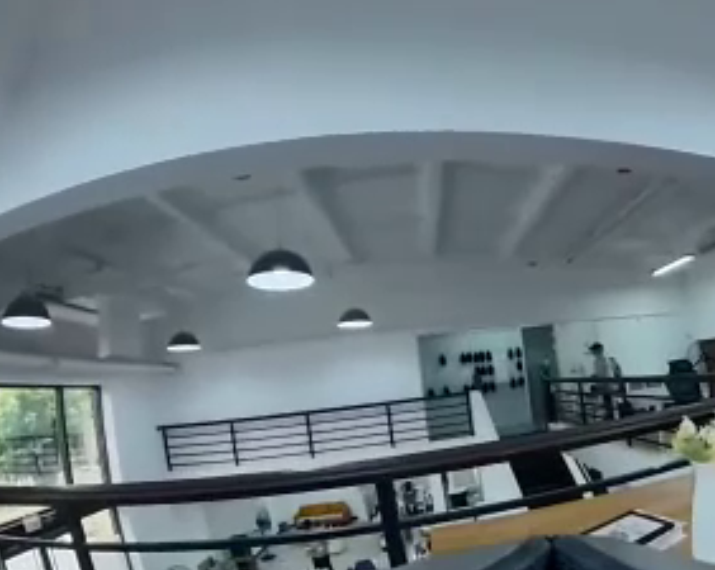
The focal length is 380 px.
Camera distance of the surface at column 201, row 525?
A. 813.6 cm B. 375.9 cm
A

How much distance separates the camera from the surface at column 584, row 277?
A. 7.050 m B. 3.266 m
A

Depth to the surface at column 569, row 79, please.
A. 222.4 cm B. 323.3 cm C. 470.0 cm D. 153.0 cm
D

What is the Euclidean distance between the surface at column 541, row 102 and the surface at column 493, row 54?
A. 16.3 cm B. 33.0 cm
B

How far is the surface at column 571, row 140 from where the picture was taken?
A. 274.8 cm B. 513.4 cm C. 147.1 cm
C

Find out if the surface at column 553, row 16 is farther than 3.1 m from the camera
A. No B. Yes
A

